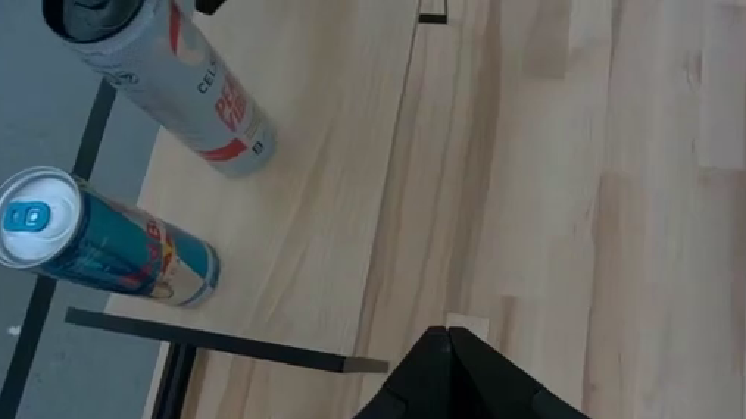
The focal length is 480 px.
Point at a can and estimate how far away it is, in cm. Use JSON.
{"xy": [62, 234], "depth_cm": 22.3}
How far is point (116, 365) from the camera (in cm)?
139.4
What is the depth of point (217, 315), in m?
0.344
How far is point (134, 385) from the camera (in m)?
1.374
